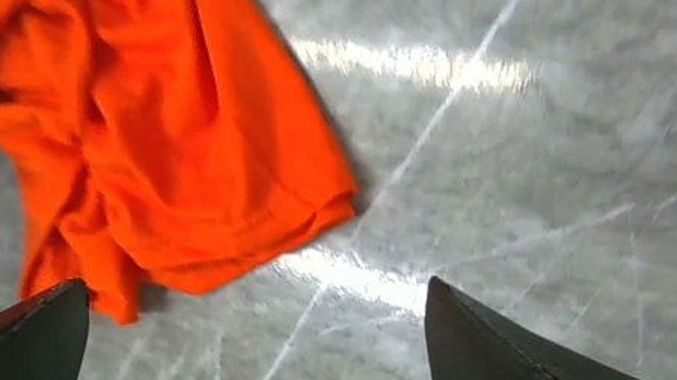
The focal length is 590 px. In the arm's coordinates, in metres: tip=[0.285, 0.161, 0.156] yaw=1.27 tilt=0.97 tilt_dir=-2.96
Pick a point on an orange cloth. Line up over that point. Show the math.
Orange cloth: at (150, 107)
Going straight down, the gripper lands at: (443, 248)
Gap right in the picture ≈ -0.149 m
Gap up in the picture ≈ 0.070 m
Picture right, in the arm's axes = (cos(yaw), sin(yaw)) = (cos(1.27), sin(1.27)) = (0.296, 0.955)
Picture up, in the arm's axes = (-sin(yaw), cos(yaw)) = (-0.955, 0.296)
Move = gap right * picture right + gap up * picture up = -0.149 * (0.296, 0.955) + 0.070 * (-0.955, 0.296) = (-0.111, -0.122) m
Goal = tip + move = (0.285, 0.161) + (-0.111, -0.122) = (0.174, 0.039) m
Length of the move = sqrt((-0.111)^2 + (-0.122)^2) = 0.165 m
Lined up before moving (within 0.02 m)? 0.165 >= 0.02, so no
